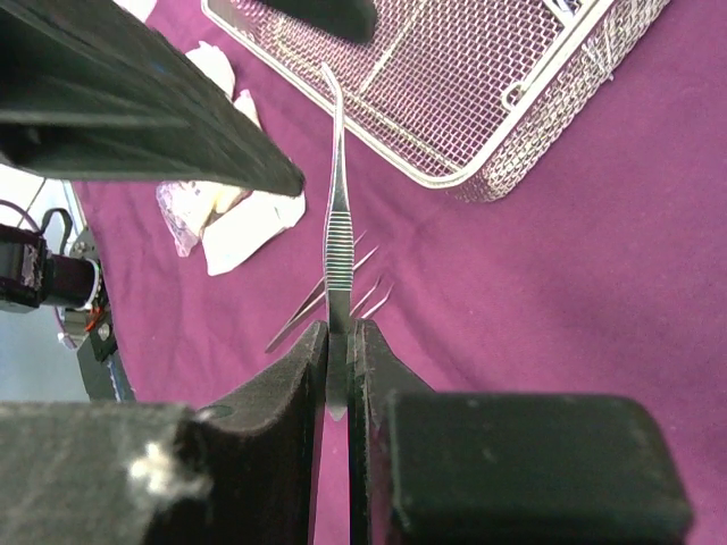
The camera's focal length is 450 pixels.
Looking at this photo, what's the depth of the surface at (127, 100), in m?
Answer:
Depth: 0.110 metres.
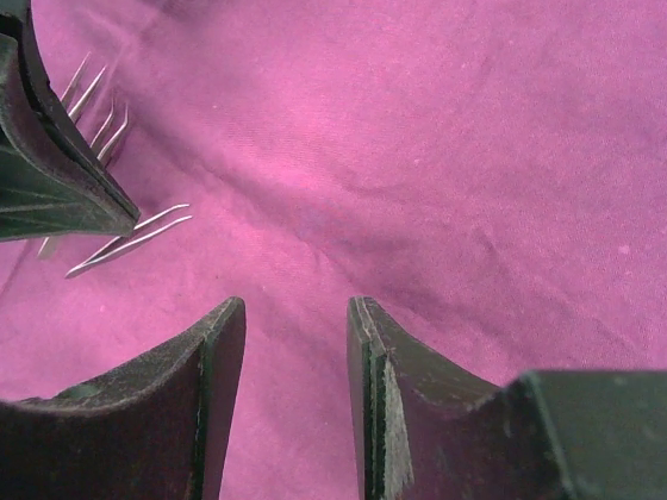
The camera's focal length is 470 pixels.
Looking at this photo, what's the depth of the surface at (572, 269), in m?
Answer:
Depth: 0.205 metres.
